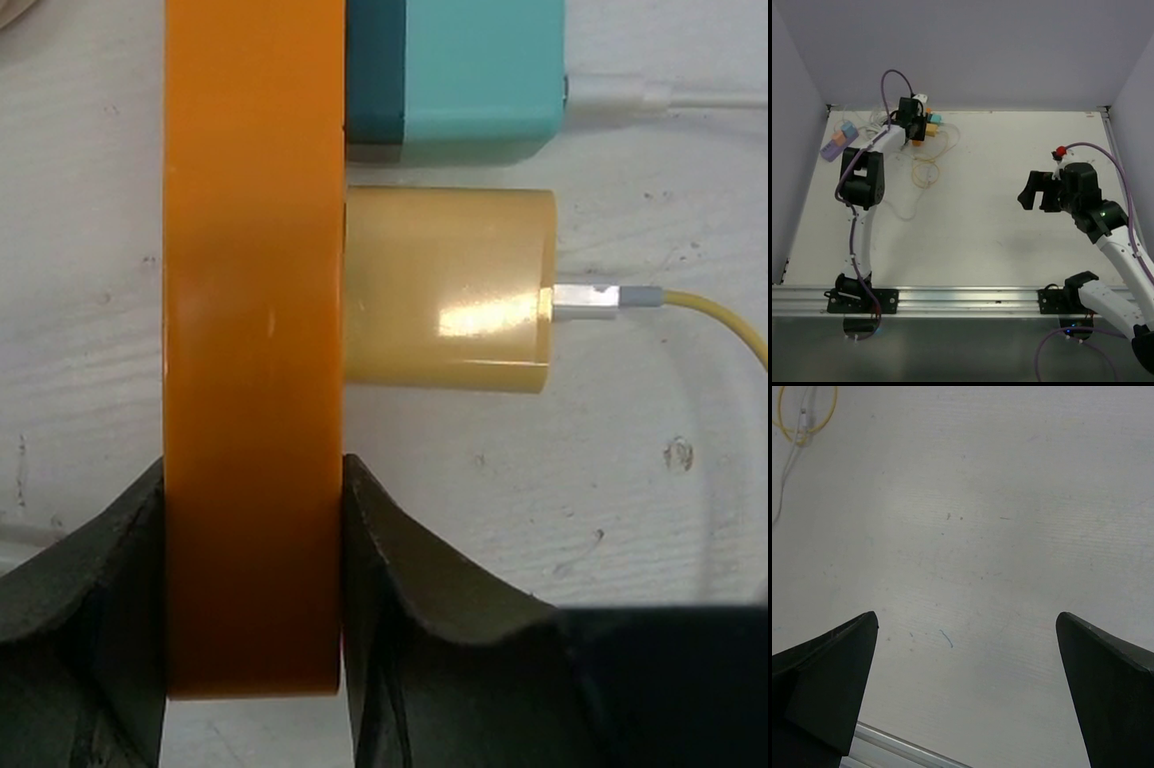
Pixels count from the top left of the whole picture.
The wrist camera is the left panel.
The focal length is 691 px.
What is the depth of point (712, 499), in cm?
16.0
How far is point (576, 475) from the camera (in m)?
0.16
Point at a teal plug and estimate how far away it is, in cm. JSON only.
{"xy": [452, 50], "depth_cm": 13.3}
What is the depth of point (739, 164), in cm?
15.7
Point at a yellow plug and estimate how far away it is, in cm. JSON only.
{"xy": [448, 290], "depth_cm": 14.1}
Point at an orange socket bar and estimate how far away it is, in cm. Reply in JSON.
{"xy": [256, 275], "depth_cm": 11.7}
